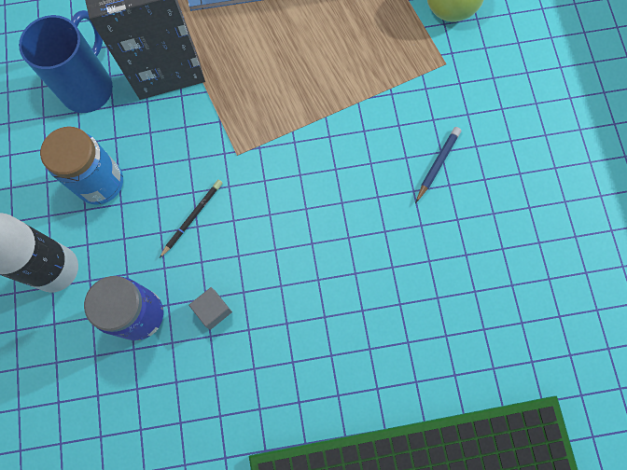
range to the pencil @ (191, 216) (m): 0.739
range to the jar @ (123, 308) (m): 0.619
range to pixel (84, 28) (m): 0.821
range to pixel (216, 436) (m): 0.678
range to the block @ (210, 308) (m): 0.683
